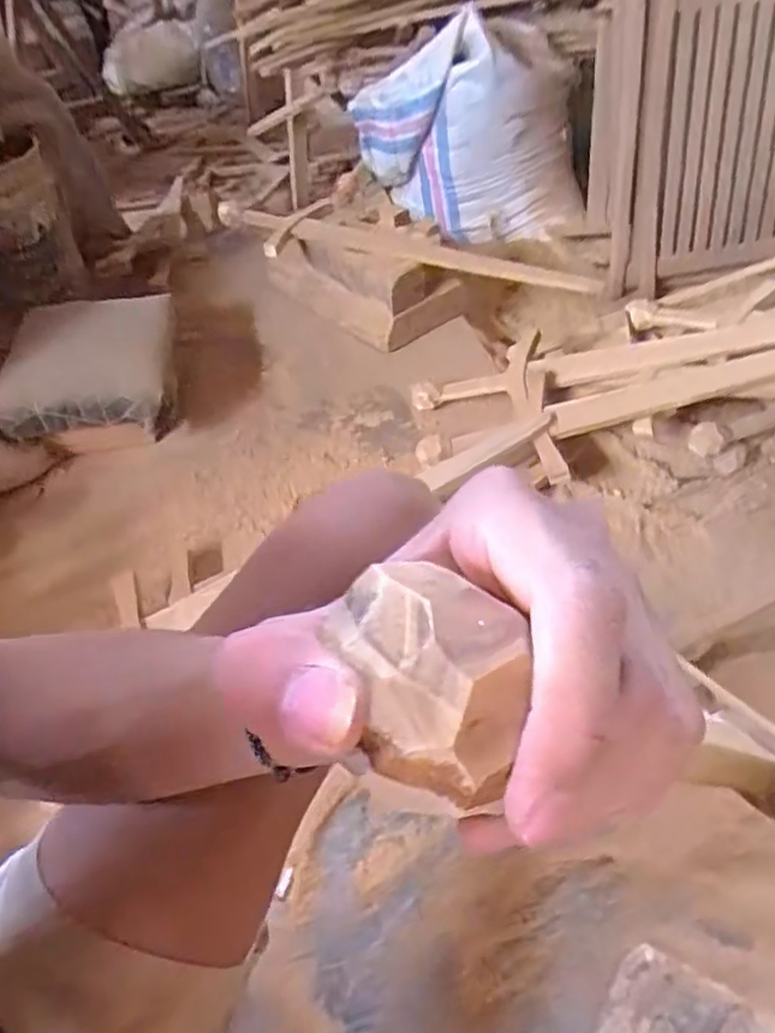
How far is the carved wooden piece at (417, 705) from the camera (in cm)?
13.3
